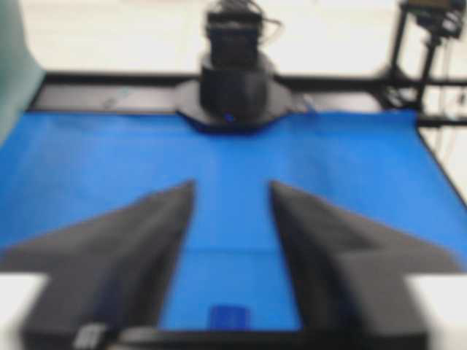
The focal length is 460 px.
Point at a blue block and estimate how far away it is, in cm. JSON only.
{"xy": [230, 317], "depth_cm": 41.2}
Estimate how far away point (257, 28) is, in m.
0.714
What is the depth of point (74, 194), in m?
0.620
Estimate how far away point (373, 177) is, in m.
0.655
